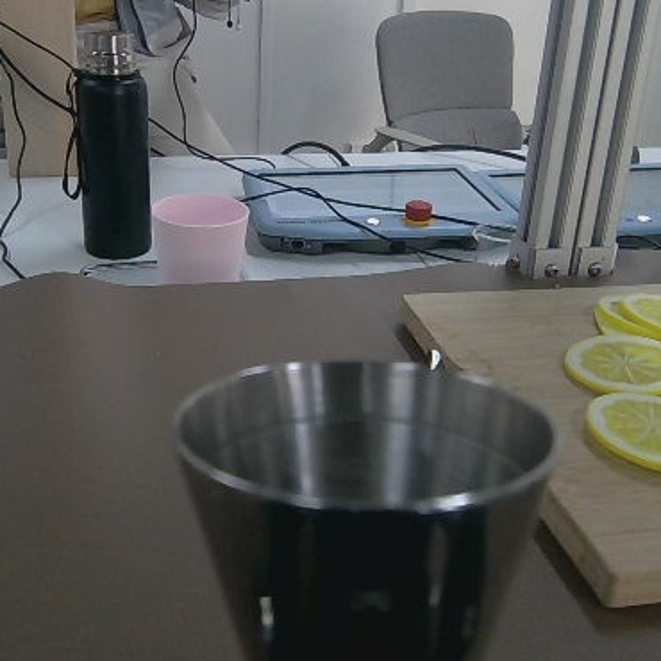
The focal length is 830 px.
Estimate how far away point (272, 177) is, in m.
1.040
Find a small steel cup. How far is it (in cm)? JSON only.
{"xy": [361, 524], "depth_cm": 16.6}
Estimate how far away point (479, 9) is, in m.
2.559
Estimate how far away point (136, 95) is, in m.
0.819
